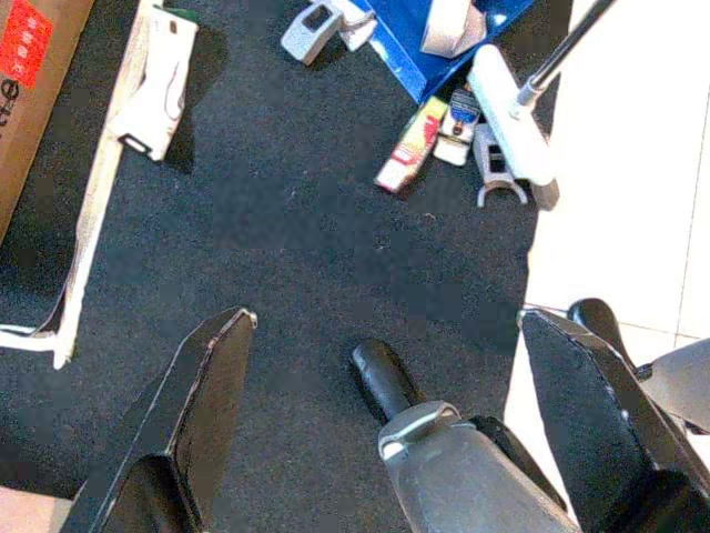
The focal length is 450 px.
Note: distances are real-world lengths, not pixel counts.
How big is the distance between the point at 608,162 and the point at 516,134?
0.607 feet

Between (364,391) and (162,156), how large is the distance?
43.5 centimetres

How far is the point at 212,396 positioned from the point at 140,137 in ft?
2.141

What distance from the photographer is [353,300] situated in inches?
25.65

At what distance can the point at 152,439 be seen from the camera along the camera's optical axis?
6.6 centimetres

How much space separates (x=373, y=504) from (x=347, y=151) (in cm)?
50.9

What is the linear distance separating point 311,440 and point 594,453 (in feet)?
1.977

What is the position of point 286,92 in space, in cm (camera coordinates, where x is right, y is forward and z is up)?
(-10.3, 67.0, 25.7)

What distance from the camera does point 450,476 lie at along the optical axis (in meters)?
0.240

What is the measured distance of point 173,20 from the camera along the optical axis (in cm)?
59.1

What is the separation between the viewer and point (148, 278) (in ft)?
2.087

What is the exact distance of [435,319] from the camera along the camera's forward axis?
0.656 metres

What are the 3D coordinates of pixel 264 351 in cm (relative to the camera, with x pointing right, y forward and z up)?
(-12.9, 63.8, -12.3)

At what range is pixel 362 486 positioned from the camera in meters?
0.630

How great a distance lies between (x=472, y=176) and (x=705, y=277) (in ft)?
1.308

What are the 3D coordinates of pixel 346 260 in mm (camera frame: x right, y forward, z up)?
(-13, 655, 7)

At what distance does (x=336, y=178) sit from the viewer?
0.664 metres

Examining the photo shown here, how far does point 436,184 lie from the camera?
2.196 ft
